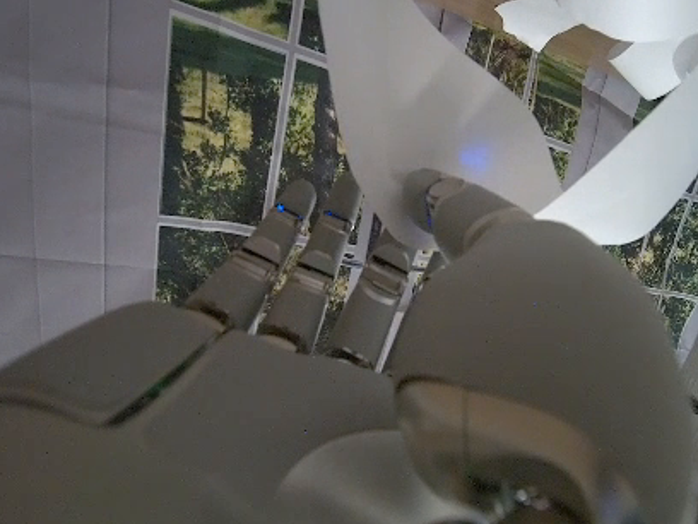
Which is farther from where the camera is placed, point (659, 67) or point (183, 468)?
point (659, 67)

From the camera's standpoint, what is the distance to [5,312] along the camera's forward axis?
0.452 meters

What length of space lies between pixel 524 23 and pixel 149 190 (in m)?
0.446

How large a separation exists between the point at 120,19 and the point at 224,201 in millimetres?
179

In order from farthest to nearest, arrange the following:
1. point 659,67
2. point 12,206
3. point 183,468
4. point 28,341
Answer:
point 28,341, point 12,206, point 659,67, point 183,468

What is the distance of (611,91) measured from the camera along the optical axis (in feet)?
1.917

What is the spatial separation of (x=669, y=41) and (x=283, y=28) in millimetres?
395

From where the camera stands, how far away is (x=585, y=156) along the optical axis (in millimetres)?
591

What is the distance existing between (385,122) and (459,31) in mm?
442

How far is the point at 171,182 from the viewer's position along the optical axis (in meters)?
0.449

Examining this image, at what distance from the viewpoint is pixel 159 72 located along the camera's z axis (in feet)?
1.345

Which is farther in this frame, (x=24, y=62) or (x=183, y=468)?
(x=24, y=62)

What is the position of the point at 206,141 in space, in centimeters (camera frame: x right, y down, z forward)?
(-15.3, -12.2, 44.3)

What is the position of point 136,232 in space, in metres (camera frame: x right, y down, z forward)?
(-0.233, -0.031, 0.459)

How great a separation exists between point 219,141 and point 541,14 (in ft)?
1.205

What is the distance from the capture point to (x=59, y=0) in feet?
1.227

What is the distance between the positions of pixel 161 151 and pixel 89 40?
0.102 meters

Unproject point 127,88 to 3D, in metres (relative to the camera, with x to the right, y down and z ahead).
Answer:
(-0.214, -0.158, 0.407)

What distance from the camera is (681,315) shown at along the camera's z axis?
2.635 feet

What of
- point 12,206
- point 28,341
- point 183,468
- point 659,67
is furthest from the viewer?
point 28,341

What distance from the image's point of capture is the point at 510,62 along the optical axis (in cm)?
51.2

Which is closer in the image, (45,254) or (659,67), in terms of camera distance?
(659,67)

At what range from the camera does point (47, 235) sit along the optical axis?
0.435 meters
